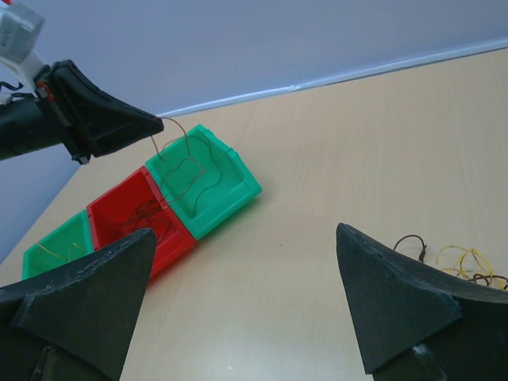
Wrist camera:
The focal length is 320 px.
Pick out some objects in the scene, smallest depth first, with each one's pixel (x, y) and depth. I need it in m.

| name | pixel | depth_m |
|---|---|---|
| black wire | [476, 276] | 0.299 |
| yellow wire | [487, 271] | 0.299 |
| green plastic bin | [72, 240] | 0.533 |
| red plastic bin | [137, 202] | 0.554 |
| green plastic bin | [204, 181] | 0.569 |

